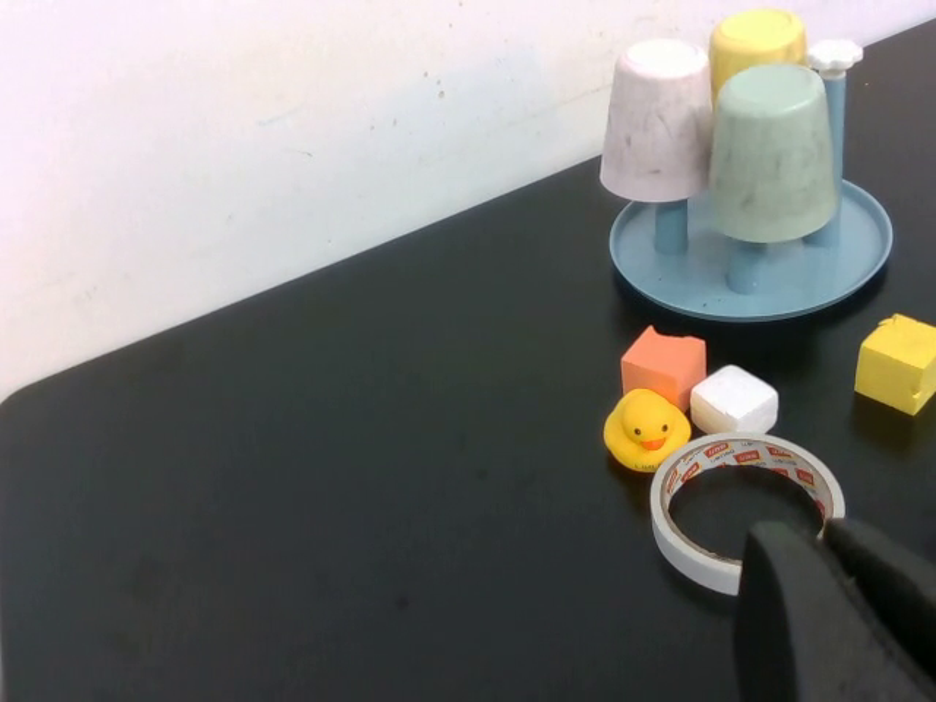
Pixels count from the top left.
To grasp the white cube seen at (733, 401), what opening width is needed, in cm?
4.7cm.
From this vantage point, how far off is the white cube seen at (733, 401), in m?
0.507m.
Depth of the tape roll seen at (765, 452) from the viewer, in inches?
19.6in.
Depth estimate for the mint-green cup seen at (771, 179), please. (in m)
0.526m.
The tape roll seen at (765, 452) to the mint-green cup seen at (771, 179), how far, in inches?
6.3in.
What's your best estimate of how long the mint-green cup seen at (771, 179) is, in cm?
10.3cm.
